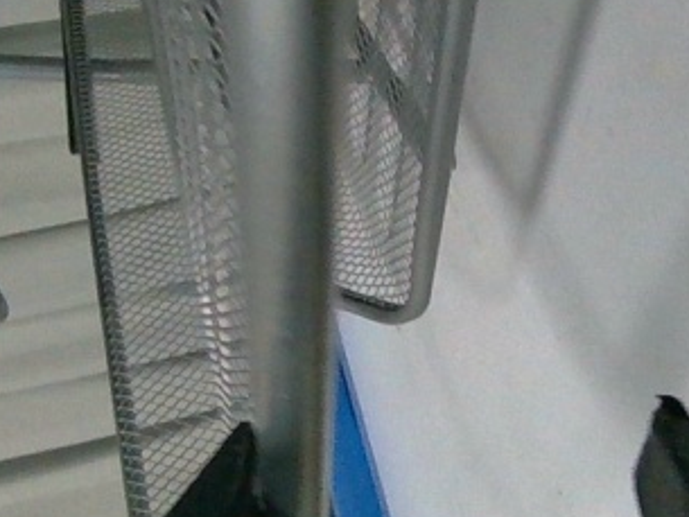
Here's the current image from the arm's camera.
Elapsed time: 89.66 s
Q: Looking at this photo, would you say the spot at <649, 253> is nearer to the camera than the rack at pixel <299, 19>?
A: No
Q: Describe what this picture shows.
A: A close, sideways-looking view shows a silver wire-mesh rack with a thick grey tube, in front of pale slats on the left and a white surface with soft shadows on the right, with a strip of blue and dark gripper tips near the bottom.
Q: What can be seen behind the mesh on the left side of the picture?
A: pale slatted panels
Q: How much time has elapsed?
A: The elapsed time is 89.66 s.
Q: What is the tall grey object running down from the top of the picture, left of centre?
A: It is a smooth grey metal tube or post.
